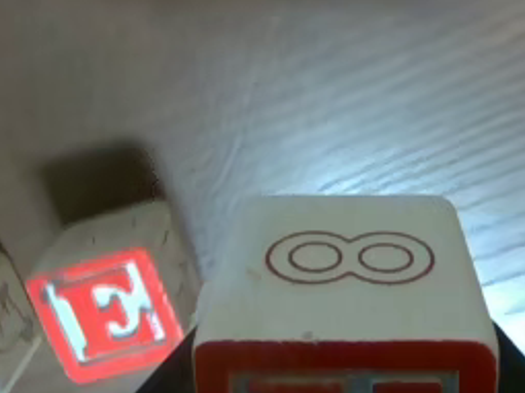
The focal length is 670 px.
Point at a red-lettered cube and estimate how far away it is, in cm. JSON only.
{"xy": [114, 280], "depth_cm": 15.3}
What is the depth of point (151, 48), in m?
0.170
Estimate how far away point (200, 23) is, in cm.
16.9
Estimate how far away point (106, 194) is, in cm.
17.9
